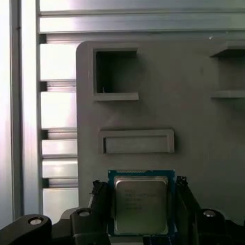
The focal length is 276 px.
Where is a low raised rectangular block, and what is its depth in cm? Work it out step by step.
Pixel: (137, 141)
Edges: (102, 141), (174, 141)
Size in pixels = 174 − 102 = 72 px
Physical size ≈ 5.5 cm
Distance from the camera = focal length × physical size / size in pixels = 276 × 5.5 / 72 = 21.1 cm
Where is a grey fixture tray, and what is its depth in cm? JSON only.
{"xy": [209, 131], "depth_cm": 22.3}
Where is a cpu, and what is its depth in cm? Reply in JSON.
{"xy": [139, 205], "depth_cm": 14.8}
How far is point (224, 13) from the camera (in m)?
0.23
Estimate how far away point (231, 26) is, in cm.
23.3
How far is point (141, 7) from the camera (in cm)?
23.2
